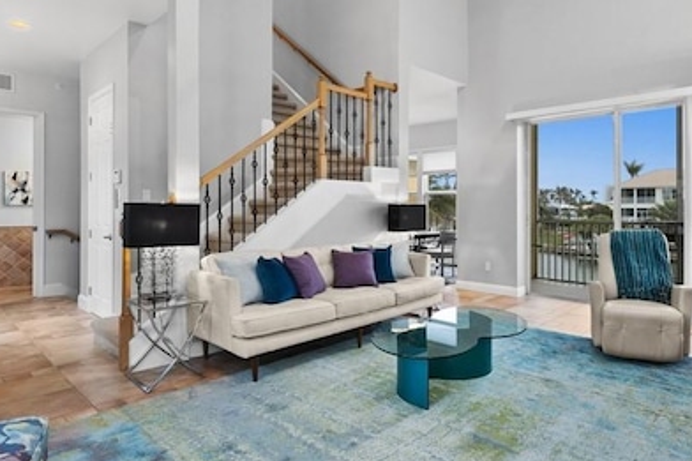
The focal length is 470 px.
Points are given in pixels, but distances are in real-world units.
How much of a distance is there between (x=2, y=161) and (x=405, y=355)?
7927 millimetres

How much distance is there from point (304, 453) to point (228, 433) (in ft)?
1.65

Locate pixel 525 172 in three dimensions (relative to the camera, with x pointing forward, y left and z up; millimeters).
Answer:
(6056, -2444, 790)

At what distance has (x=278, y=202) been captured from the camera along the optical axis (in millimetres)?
5289

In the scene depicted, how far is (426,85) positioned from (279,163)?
2.53 m

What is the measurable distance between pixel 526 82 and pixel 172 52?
422 cm

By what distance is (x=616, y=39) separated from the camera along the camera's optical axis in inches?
195

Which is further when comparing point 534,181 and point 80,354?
point 534,181

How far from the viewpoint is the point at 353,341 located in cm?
434

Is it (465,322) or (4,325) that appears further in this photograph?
(4,325)

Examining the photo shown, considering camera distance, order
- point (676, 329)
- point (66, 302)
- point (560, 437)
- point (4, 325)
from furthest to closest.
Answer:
1. point (66, 302)
2. point (4, 325)
3. point (676, 329)
4. point (560, 437)

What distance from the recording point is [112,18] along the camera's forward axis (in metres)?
4.70

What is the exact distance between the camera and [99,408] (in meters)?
3.19

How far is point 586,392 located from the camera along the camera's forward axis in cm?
292

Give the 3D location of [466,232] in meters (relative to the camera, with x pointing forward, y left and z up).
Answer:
(6.68, -1.79, -0.02)

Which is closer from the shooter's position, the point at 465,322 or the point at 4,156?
the point at 465,322

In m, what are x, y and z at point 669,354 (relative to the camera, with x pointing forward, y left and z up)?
(3.25, -2.42, -0.92)

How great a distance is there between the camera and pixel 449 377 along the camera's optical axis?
3.27m

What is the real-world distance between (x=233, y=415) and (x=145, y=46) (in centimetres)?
379

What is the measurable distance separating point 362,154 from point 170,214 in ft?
9.07

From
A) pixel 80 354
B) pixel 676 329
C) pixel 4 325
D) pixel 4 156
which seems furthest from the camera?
pixel 4 156

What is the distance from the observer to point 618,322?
3410 millimetres

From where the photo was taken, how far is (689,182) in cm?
435
